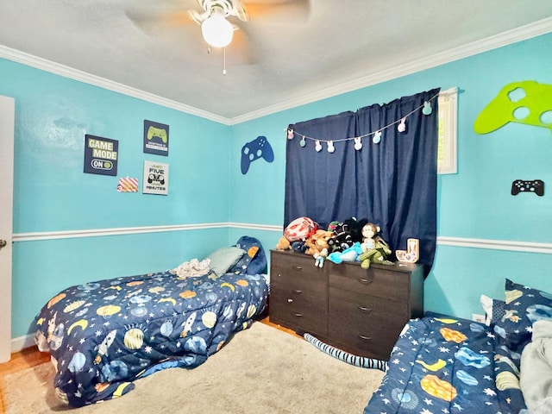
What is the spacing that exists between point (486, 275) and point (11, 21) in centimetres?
375

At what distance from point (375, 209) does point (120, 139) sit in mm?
2649

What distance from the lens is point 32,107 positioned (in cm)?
226

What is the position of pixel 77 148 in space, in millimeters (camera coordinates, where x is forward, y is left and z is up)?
(2492, 1864, 546)

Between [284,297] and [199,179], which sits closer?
[284,297]

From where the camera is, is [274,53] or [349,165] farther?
[349,165]

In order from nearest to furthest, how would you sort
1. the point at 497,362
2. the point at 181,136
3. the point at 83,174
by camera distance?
the point at 497,362
the point at 83,174
the point at 181,136

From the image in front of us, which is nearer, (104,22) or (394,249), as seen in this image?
(104,22)

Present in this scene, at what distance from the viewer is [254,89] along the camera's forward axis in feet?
9.24

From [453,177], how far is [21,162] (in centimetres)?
351

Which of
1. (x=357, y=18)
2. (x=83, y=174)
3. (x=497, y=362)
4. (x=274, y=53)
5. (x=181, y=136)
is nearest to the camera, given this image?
(x=497, y=362)

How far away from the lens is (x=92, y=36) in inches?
76.9

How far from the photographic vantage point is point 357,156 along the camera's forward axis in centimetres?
255

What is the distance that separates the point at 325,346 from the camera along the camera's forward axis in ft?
7.22

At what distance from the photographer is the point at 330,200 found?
2729 mm

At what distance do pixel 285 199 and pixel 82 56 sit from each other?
7.45ft

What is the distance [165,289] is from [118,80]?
210 centimetres

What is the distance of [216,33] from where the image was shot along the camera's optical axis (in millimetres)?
1508

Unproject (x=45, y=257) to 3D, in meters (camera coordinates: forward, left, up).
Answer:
(2.34, 2.03, -0.44)

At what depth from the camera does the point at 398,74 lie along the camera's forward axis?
235 centimetres

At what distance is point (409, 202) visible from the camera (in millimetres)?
2244

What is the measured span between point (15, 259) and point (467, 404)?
3.14 m

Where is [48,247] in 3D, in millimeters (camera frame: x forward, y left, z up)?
(2354, 2013, -355)
